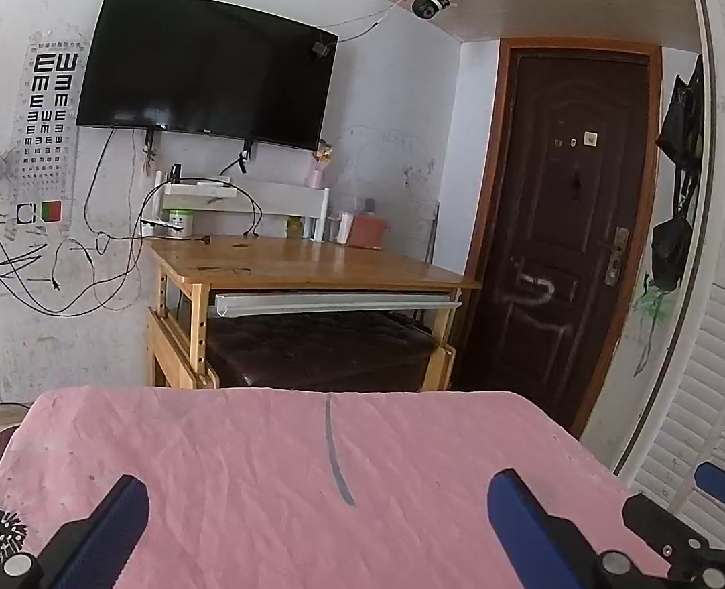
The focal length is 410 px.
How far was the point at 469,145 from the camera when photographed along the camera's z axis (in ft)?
6.879

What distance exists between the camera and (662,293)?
1.365m

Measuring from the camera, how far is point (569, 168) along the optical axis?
5.704 ft

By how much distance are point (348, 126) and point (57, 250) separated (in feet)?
4.317

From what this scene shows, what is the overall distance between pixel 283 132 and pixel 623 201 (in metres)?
1.470

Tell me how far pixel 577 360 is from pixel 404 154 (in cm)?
131.3

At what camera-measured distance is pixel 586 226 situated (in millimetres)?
1697

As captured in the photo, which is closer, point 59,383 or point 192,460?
point 192,460

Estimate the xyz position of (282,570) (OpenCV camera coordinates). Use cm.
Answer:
(-4.4, 16.0, 19.9)

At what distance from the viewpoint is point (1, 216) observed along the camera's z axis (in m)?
0.987

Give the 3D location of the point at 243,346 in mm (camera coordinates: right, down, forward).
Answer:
(-352, 151, 1181)

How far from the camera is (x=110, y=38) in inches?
39.96

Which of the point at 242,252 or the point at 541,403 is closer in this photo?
the point at 242,252

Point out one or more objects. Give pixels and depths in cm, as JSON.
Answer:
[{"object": "dark brown door", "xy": [567, 228], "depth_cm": 177.2}, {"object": "wrinkled pink cloth", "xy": [286, 543], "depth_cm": 22.2}, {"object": "wooden desk", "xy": [313, 269], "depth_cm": 120.7}, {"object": "black TV", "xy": [206, 68], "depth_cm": 127.5}, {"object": "dark cushioned bench", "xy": [319, 349], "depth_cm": 127.7}]

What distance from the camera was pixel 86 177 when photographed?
1.169m

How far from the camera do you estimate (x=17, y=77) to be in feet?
2.888

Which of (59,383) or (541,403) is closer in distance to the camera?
(59,383)

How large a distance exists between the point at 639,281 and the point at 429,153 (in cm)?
125.0
